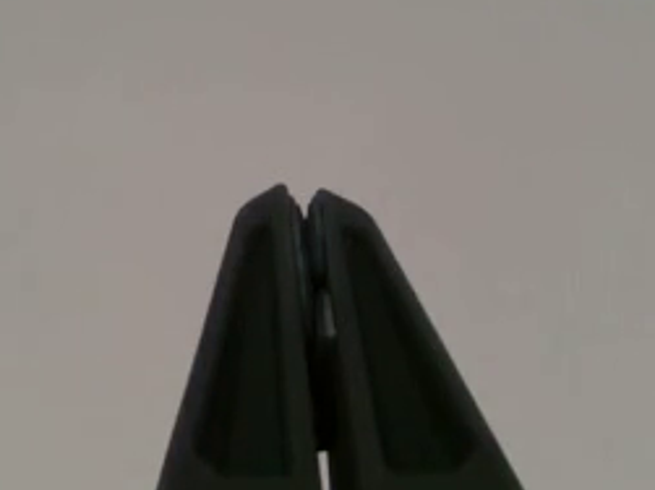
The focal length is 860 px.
Is the spot at (207, 170) less than 0.9 meters out from the lens? Reply YES or NO. YES
Estimate depth: the spot at (578, 194). approx. 0.486 meters
What is the depth value of the spot at (585, 131)? approx. 0.538 meters
How distant is the spot at (578, 194) from the spot at (257, 35)? approx. 0.252 meters
Is the spot at (116, 483) nearer to the camera than the spot at (606, 407), or the other way round? the spot at (116, 483)
Camera-to-spot at (129, 118) range? approx. 0.506 meters
From the camera, how far is the spot at (257, 35)? approx. 0.602 meters
